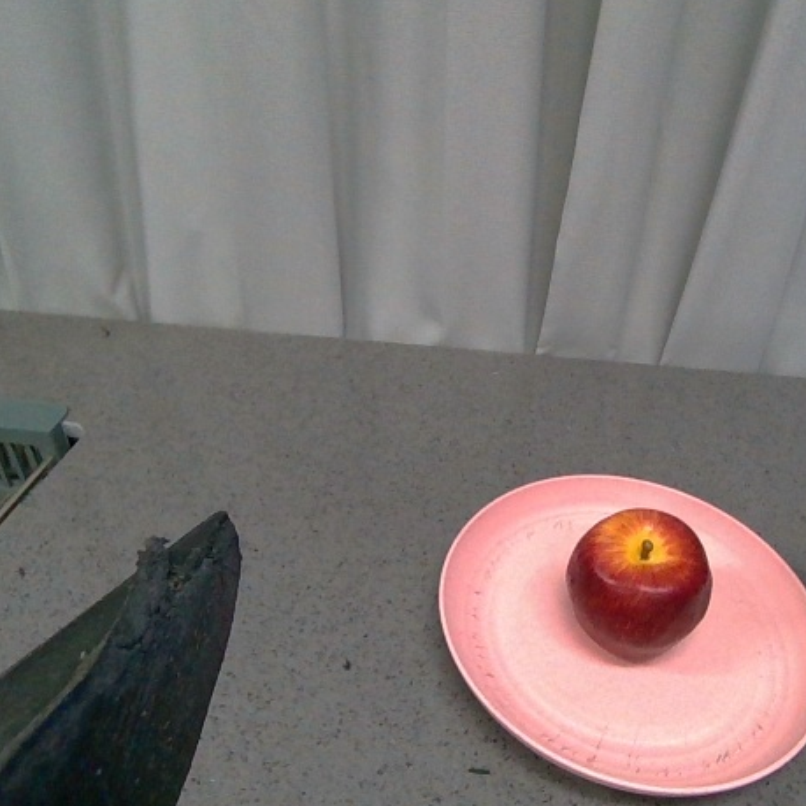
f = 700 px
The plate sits 38 centimeters from the camera.
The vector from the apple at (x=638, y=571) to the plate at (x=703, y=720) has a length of 9 centimeters.
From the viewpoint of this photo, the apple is 38 centimeters away.
